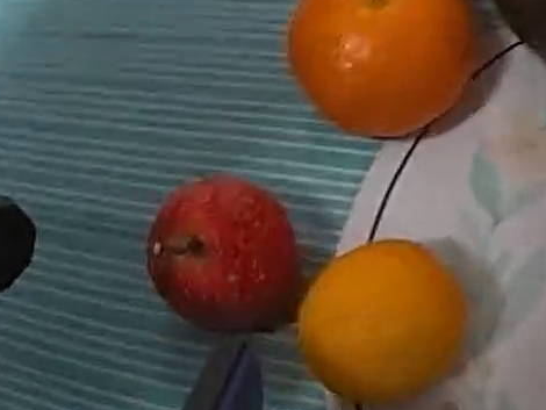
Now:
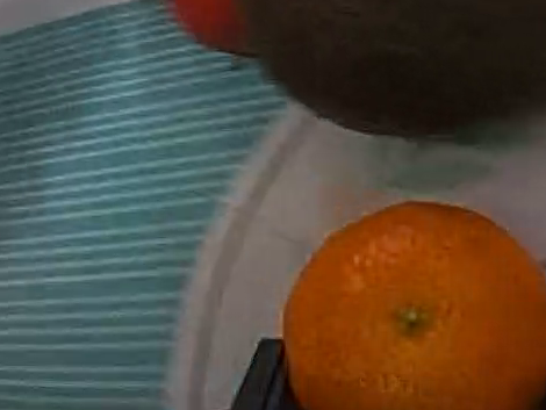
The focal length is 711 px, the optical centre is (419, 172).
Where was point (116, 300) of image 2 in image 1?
[296, 166]
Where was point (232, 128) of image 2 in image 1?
hidden
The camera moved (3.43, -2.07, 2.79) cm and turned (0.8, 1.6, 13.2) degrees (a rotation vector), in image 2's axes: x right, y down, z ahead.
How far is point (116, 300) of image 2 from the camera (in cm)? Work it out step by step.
Match in image 1: (296, 166)
Lens distortion: too large to triangulate
Estimated depth ≈ 15.2 cm
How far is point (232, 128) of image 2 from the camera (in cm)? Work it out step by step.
Match in image 1: hidden, so can't triangulate
Estimated depth ≈ 16.7 cm
